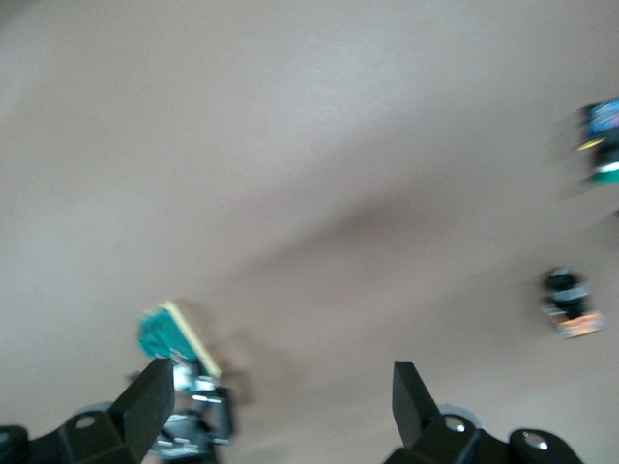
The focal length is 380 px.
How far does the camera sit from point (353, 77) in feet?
1.265

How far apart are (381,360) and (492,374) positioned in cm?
13.9

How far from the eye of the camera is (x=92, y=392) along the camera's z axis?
1.802ft

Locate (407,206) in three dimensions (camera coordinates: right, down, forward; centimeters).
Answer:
(10.7, -3.0, 41.8)

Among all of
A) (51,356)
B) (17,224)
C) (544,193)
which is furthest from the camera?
(51,356)

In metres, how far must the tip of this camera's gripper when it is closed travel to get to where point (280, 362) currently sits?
0.353

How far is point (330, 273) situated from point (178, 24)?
0.319 m

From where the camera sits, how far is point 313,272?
454 mm

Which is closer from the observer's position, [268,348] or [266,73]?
[266,73]

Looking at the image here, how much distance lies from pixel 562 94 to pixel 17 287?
0.701 m

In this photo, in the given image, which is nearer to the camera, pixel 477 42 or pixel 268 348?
pixel 477 42

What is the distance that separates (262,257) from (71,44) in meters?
0.318

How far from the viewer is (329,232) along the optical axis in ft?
1.434

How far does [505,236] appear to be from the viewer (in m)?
0.415

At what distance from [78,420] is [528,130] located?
0.429m

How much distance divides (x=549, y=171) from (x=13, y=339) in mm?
732

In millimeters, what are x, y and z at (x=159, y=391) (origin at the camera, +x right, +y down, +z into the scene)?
(-55, 57, 135)

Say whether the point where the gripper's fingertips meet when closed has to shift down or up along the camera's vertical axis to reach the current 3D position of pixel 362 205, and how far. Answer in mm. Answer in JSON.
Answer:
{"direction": "up", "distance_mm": 92}

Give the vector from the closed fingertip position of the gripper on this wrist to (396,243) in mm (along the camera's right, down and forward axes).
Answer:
(108, -49, 268)

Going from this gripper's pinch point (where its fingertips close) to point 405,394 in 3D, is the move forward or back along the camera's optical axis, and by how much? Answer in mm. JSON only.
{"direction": "back", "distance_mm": 37}

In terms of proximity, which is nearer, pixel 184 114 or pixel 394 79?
pixel 394 79

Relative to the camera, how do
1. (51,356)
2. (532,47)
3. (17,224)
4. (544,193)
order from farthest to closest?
(51,356), (17,224), (544,193), (532,47)

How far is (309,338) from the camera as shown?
481 millimetres

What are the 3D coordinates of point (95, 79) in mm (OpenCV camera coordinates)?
(-244, -173, 417)

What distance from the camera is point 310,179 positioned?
0.421 m

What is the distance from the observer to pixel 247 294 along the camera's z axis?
47.3cm

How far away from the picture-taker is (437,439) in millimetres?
99
